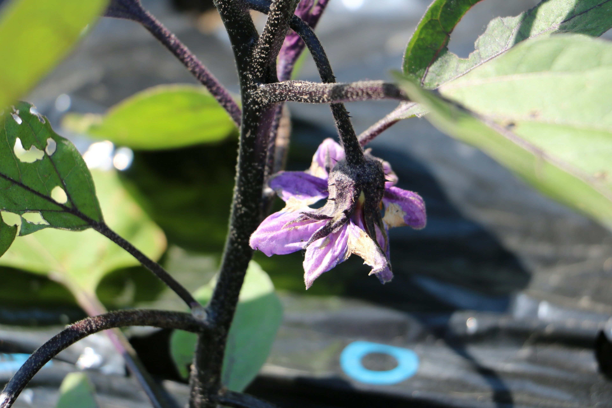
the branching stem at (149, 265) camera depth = 176 millimeters
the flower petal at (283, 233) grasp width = 10 millimeters
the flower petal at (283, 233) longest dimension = 19 millimeters
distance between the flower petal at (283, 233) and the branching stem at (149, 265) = 42 millimeters
